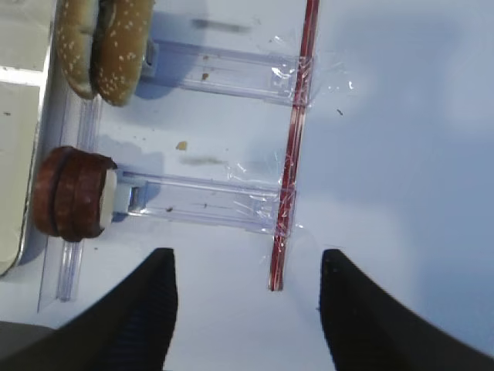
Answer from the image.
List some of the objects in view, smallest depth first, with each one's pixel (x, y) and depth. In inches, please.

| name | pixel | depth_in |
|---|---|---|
| seeded hot dog bun | [76, 20] | 8.4 |
| seeded hot dog bun | [122, 42] | 8.7 |
| brown round food toy | [101, 45] | 8.9 |
| brown round food toy | [46, 182] | 9.4 |
| brown round food toy | [96, 174] | 9.9 |
| clear plastic channel | [272, 79] | 12.1 |
| red stick | [288, 194] | 12.2 |

